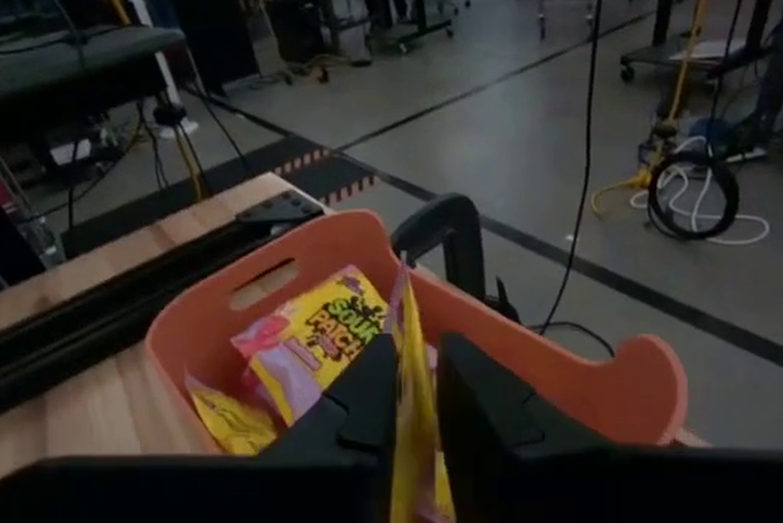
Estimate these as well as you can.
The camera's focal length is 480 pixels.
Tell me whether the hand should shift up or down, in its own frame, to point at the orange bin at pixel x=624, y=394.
Down.

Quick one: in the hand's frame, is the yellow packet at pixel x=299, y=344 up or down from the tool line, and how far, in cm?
6.2 centimeters down.

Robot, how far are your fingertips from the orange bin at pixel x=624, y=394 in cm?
11.7 centimeters.

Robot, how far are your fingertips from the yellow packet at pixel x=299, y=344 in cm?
13.6 centimeters.

